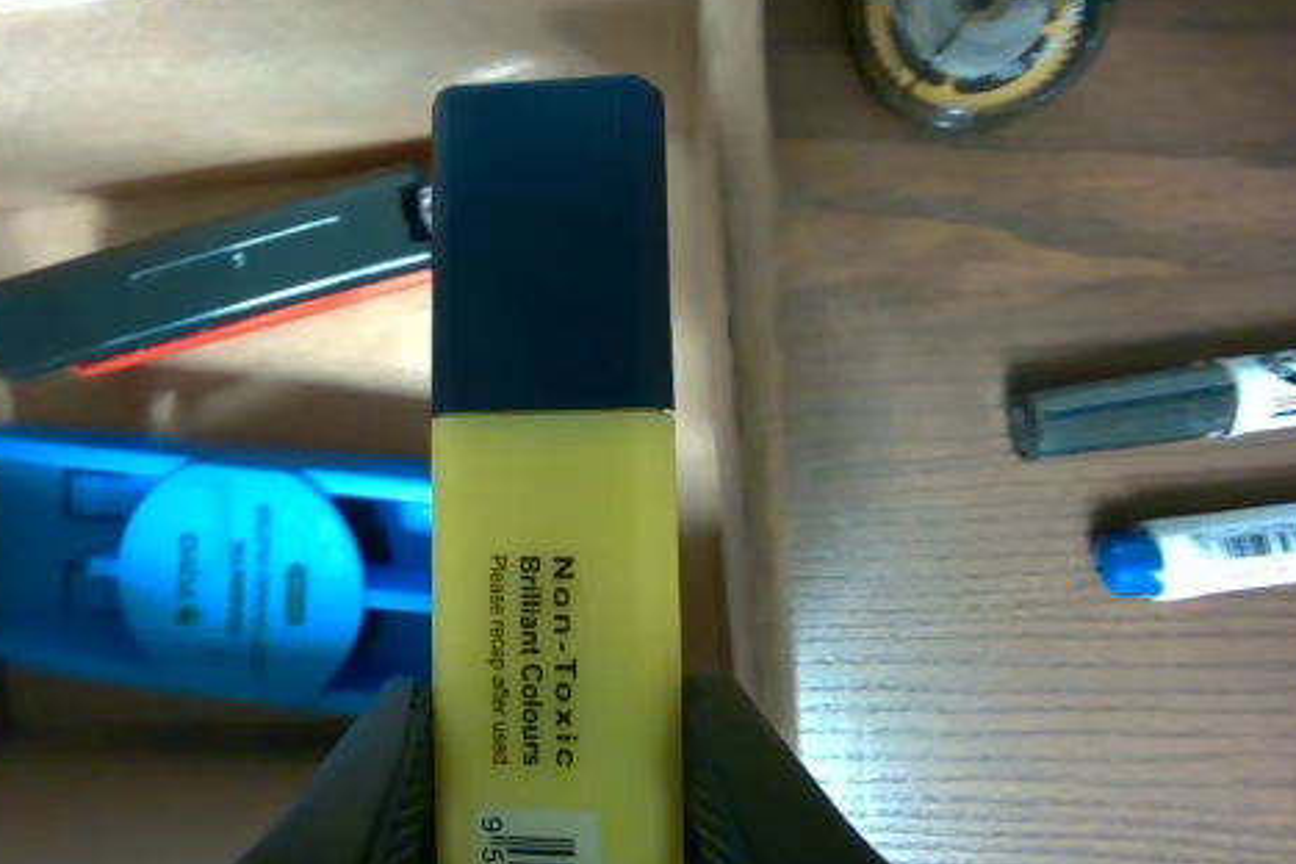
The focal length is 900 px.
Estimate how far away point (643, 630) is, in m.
0.08
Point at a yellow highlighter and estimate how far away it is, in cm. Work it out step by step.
Pixel: (558, 668)
Endpoints: (432, 498), (673, 495)
Size in the image = √((673 - 432)² + (498 - 495)²) = 241 px
Physical size ≈ 2.2 cm
Depth = focal length × physical size / size in the image = 900 × 2.2 / 241 = 8.2 cm
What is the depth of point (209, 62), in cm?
13.0
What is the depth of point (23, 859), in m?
0.17
